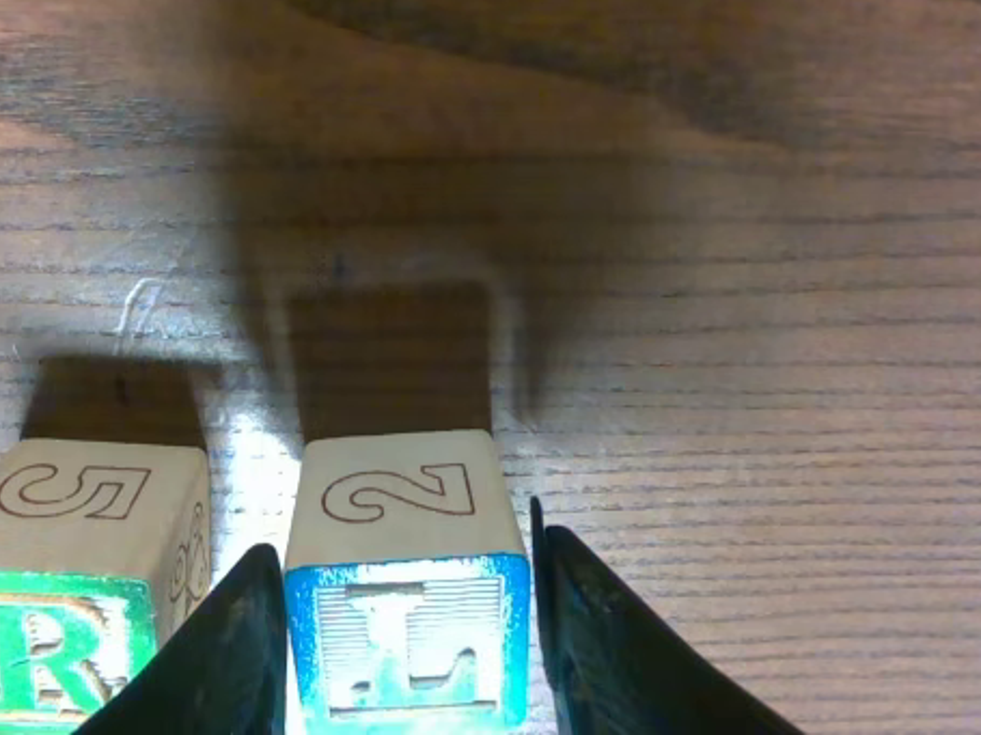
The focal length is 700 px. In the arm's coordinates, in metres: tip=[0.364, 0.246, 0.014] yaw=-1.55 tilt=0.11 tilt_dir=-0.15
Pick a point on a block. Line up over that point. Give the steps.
Block: pixel (408, 565)
Going straight down, the gripper lands at: (392, 600)
Offset right in the picture ≈ 0.002 m
Offset up in the picture ≈ 0.012 m
Picture right, in the arm's axes = (cos(yaw), sin(yaw)) = (cos(-1.55), sin(-1.55)) = (0.021, -1.000)
Picture up, in the arm's axes = (-sin(yaw), cos(yaw)) = (1.000, 0.021)
Move = offset right × picture right + offset up × picture up = 0.002 × (0.021, -1.000) + 0.012 × (1.000, 0.021) = (0.012, -0.002) m
Target = tip + move = (0.364, 0.246) + (0.012, -0.002) = (0.376, 0.244) m
Distance to move = √(0.012² + (-0.002)²) = 0.012 m
Lined up already (within 0.02 m)? 0.012 < 0.02, so yes
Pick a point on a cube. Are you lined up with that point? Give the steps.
Cube: pixel (59, 576)
Going straight down, the gripper lands at: (392, 600)
Offset right in the picture ≈ -0.039 m
Offset up in the picture ≈ 0.011 m
Picture right, in the arm's axes = (cos(yaw), sin(yaw)) = (cos(-1.55), sin(-1.55)) = (0.021, -1.000)
Picture up, in the arm's axes = (-sin(yaw), cos(yaw)) = (1.000, 0.021)
Move = offset right × picture right + offset up × picture up = -0.039 × (0.021, -1.000) + 0.011 × (1.000, 0.021) = (0.010, 0.039) m
Target = tip + move = (0.364, 0.246) + (0.010, 0.039) = (0.374, 0.285) m
Distance to move = √(0.010² + 0.039²) = 0.040 m
Lined up (within 0.02 m)? 0.040 ≥ 0.02, so no
